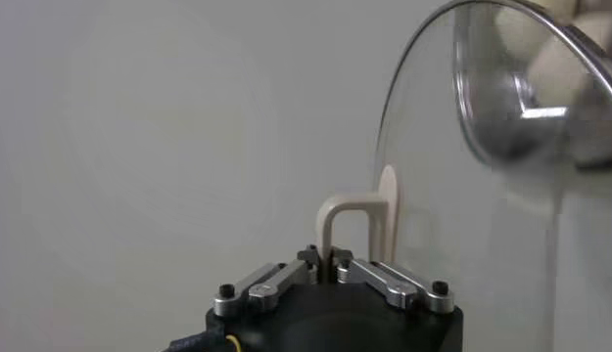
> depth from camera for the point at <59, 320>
Roughly 27 inches
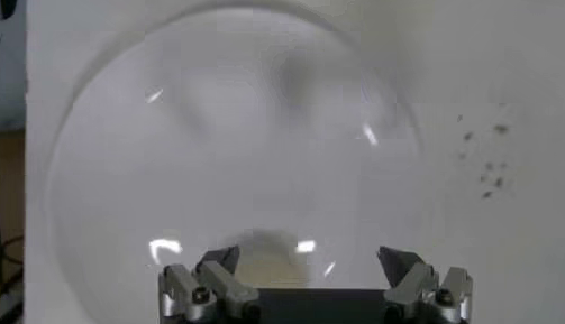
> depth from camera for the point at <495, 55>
Roughly 15 inches
